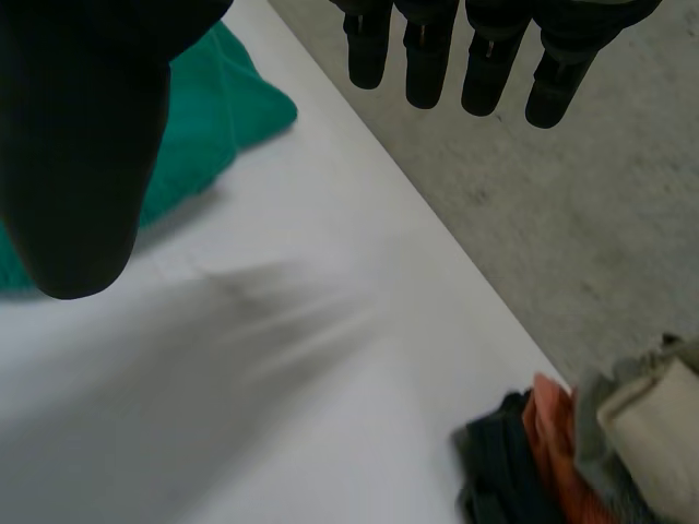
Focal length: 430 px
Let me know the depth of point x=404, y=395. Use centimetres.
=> 31.6 centimetres
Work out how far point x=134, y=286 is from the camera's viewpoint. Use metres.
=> 0.214 metres
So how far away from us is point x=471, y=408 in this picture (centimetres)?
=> 37.3 centimetres
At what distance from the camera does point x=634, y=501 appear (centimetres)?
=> 21.8 centimetres
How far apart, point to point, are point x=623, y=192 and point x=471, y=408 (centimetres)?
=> 40.3 centimetres
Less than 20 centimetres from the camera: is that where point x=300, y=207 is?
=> no
